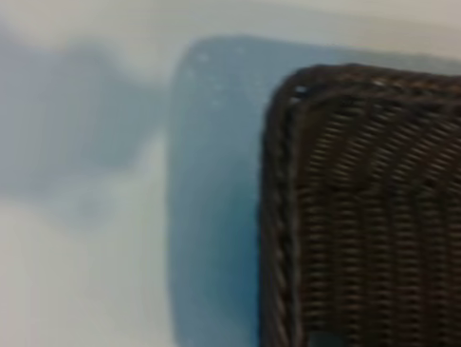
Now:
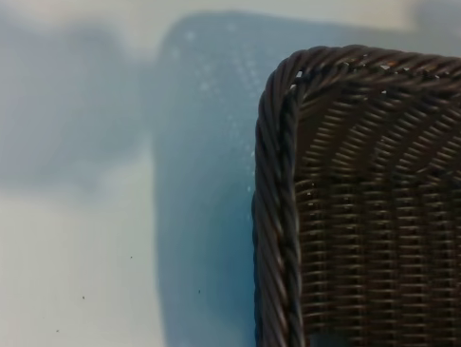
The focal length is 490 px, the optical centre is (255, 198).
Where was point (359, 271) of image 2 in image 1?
[356, 274]
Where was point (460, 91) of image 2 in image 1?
[450, 106]
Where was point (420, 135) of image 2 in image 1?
[414, 147]
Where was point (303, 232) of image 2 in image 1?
[303, 235]
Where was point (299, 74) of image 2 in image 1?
[299, 89]
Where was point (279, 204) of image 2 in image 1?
[281, 206]
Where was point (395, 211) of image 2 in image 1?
[390, 218]
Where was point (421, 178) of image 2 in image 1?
[415, 187]
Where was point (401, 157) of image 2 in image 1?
[396, 167]
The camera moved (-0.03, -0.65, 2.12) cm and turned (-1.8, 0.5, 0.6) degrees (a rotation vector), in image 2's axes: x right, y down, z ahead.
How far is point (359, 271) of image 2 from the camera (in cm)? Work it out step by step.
Match in image 1: (356, 274)
Lens distortion: small
Without the rotation = (356, 274) rotated by (1.8, -0.5, -0.6) degrees = (352, 257)
Parallax in y = 257 - 271 = -14 px
Pixels from centre = 257 - 198 = 59 px
Depth = (focal length * move down - pixels from centre * move ahead) / parallax = (490 * (-0.65) - 59 * 2.12) / (-14) = (-318.5 - 125.08) / (-14) = -443.58 / (-14) = 31.7 cm
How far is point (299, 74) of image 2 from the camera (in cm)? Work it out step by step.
Match in image 1: (299, 89)
Lens distortion: small
Without the rotation = (299, 89) rotated by (1.8, -0.5, -0.6) degrees = (294, 72)
Parallax in x = 294 - 299 = -5 px, too small to triangulate
Depth by eye ≈ 22.0 cm
